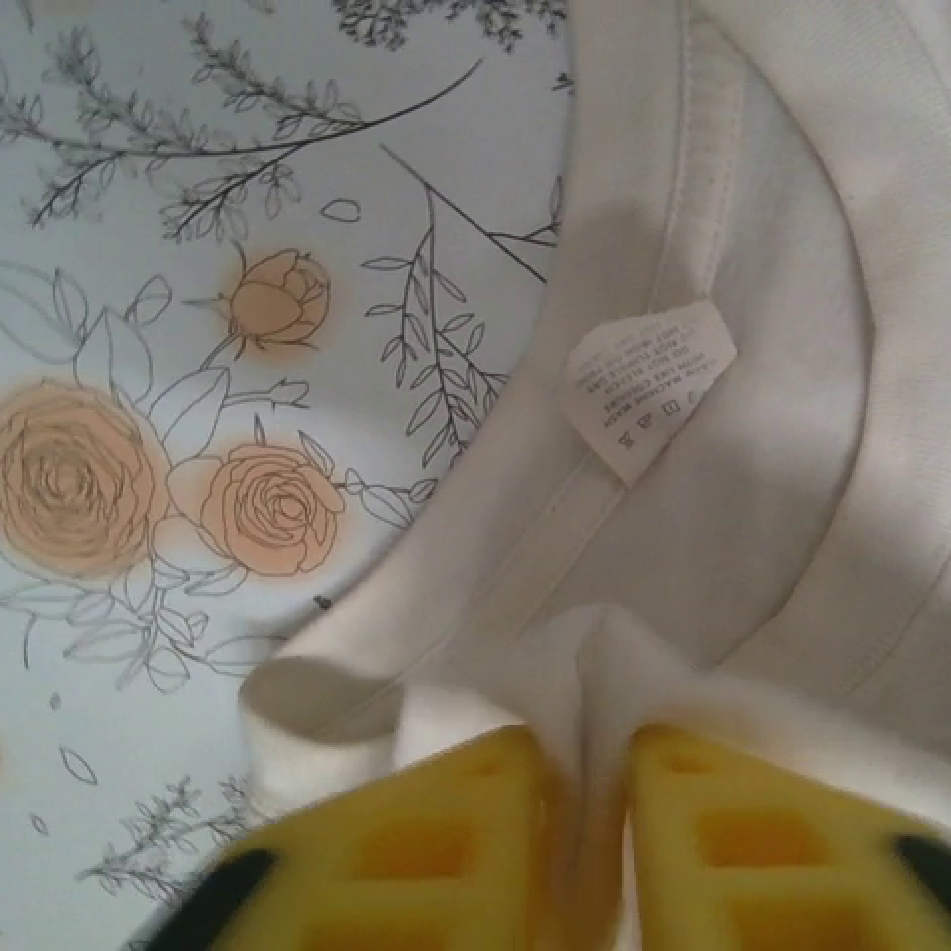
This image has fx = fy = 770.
Operator: If the wrist rolled 180 degrees so the camera is upside down, would the small white care label seen at (646, 383) show up to the right or left of the ribbed collar seen at (920, 298)?
Robot: right
Operator: In a horizontally flipped copy of this image, which side of the ribbed collar seen at (920, 298) would the small white care label seen at (646, 383) be on, right or left?
Robot: right
